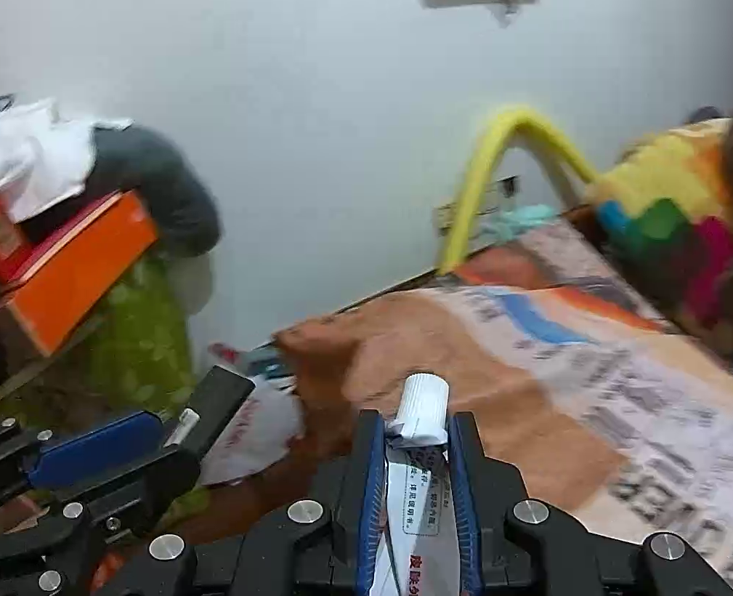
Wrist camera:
Measured from the camera, the surface at column 697, row 259 is 21.6 in away.
Relative to the camera, the surface at column 201, row 252 sits at a depth of 38.8 in.
The image puts the surface at column 188, row 384 at a depth of 29.0 in.
The range from the camera to the surface at column 232, row 508 is 36.9 in.
Seen from the camera, the surface at column 384, row 222 lies at a depth of 49.8 in.
From where the picture was taken, the surface at column 418, row 68 is about 42.5 in away.
